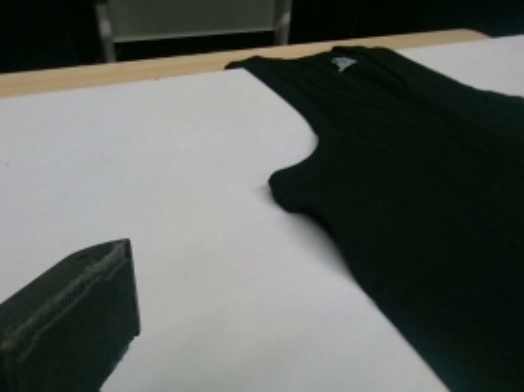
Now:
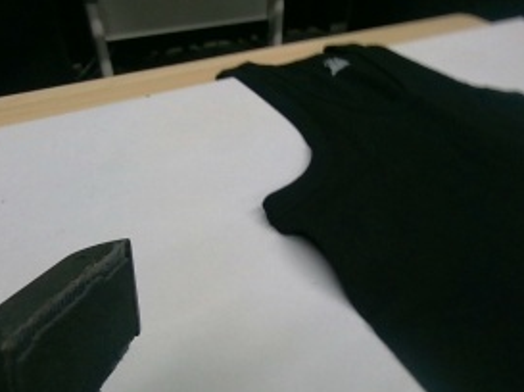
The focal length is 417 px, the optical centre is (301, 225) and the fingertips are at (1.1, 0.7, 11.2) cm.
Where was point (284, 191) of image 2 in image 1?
[291, 171]
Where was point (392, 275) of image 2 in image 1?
[397, 255]
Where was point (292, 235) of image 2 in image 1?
[297, 213]
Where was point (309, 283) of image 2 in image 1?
[314, 258]
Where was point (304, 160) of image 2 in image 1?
[310, 144]
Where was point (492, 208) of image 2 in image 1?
[494, 199]
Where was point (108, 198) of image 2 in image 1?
[114, 168]
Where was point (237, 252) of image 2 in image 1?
[241, 226]
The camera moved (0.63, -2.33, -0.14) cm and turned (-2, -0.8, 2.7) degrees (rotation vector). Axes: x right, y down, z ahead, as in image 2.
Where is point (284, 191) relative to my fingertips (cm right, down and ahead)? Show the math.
Match in image 1: (291, 171)
Lens distortion: small
Corrected for the turn = (291, 171) rotated by (2, 0.8, -2.7) degrees = (294, 157)
Disparity in y = 157 - 191 = -34 px
Pixels from centre = 157 - 225 = -68 px
Depth = (focal length × move down - pixels from centre × move ahead) / disparity = (417 × (-2.33) - (-68) × (-0.14)) / (-34) = (-971.61 - 9.52) / (-34) = -981.13 / (-34) = 28.9 cm
Right of the camera = (x - centre x) × depth / focal length = (284 - 301) × 28.9 / 417 = -1.2 cm
Down from the camera = (y - centre y) × depth / focal length = (191 - 225) × 28.9 / 417 = -2.4 cm
Offset = (right, down, depth) - fingertips = (-1.2, -2.4, 28.9) - (1.1, 0.7, 11.2) = (-2.3, -3.1, 17.7) cm
Between the fingers? no
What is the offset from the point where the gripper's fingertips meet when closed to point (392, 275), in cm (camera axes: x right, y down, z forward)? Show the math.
Match in image 1: (397, 255)
Lens distortion: small
Corrected for the turn = (397, 255) rotated by (2, 0.8, -2.7) degrees = (404, 236)
Disparity in y = 236 - 275 = -39 px
Pixels from centre = 236 - 225 = 11 px
Depth = (focal length × move down - pixels from centre × move ahead) / disparity = (417 × (-2.33) - 11 × (-0.14)) / (-39) = (-971.61 - (-1.54)) / (-39) = -970.07 / (-39) = 24.9 cm
Right of the camera = (x - centre x) × depth / focal length = (392 - 301) × 24.9 / 417 = 5.4 cm
Down from the camera = (y - centre y) × depth / focal length = (275 - 225) × 24.9 / 417 = 3.0 cm
Offset = (right, down, depth) - fingertips = (5.4, 3.0, 24.9) - (1.1, 0.7, 11.2) = (4.3, 2.3, 13.7) cm
Between the fingers? no
